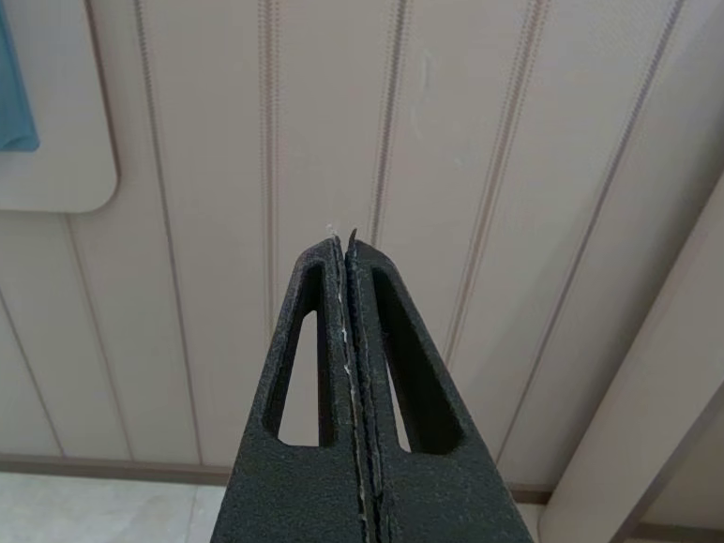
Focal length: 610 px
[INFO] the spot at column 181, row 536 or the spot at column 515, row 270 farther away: the spot at column 181, row 536
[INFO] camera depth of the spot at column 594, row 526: 88.8 cm
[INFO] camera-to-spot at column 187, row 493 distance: 103.8 cm
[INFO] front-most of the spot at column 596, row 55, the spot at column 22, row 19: the spot at column 22, row 19
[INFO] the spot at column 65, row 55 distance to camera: 55.7 cm
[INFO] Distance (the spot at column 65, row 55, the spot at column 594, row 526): 89.5 cm
